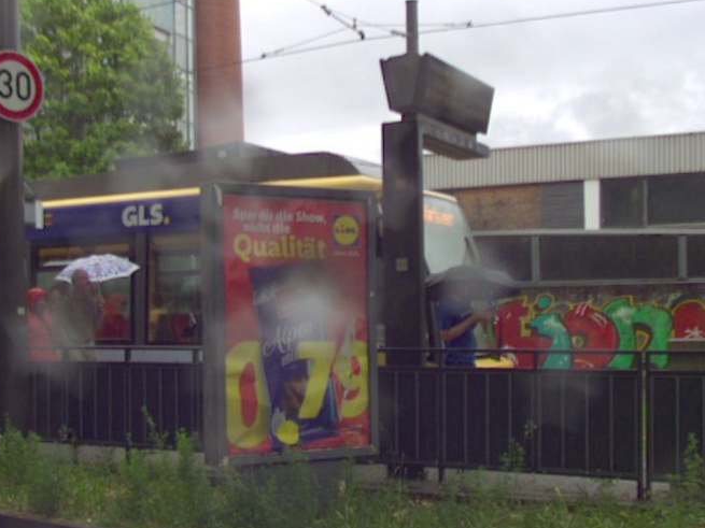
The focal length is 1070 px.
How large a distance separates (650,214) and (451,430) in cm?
1651

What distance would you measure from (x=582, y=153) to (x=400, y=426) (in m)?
16.7

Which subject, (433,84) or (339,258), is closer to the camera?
(339,258)

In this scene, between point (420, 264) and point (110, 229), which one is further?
point (110, 229)

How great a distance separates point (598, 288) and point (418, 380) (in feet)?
31.9

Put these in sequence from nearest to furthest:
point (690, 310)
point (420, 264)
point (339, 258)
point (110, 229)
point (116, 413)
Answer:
point (339, 258) → point (420, 264) → point (116, 413) → point (110, 229) → point (690, 310)

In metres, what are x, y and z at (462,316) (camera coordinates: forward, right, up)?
(8.90, 0.88, -0.43)

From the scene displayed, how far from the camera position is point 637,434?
291 inches

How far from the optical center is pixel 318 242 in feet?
24.6

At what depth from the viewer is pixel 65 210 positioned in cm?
1276

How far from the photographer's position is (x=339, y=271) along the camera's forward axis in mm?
7602

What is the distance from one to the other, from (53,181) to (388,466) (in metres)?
6.93

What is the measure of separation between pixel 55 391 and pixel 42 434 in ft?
1.35

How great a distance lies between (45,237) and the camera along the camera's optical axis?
41.8ft

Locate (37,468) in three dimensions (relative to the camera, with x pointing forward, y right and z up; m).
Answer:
(8.13, -2.46, -1.55)

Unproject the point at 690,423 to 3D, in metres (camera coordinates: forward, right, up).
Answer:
(7.28, 2.20, -1.02)

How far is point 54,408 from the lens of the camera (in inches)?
370

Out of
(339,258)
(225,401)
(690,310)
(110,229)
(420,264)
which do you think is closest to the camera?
(225,401)

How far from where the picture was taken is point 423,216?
26.3ft

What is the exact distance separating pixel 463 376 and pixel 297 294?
1392 millimetres

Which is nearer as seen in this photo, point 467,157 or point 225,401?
point 225,401

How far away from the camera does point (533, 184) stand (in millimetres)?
24121

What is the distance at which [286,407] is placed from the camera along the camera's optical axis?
24.0 ft
